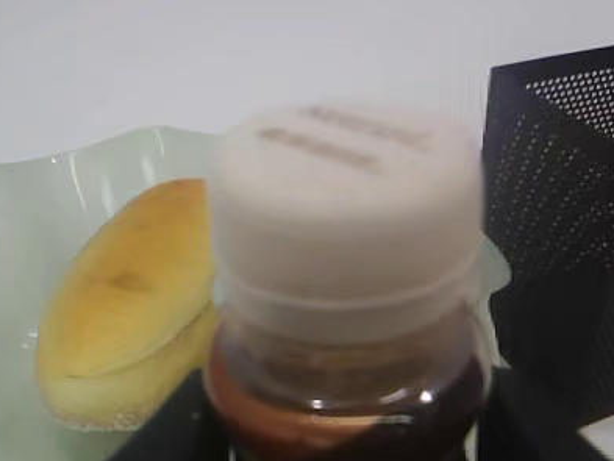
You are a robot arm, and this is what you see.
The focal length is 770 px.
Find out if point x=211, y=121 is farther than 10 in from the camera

Yes.

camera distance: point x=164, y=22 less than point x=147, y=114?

No.

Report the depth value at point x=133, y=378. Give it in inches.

8.6

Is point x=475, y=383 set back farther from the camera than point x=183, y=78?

No.

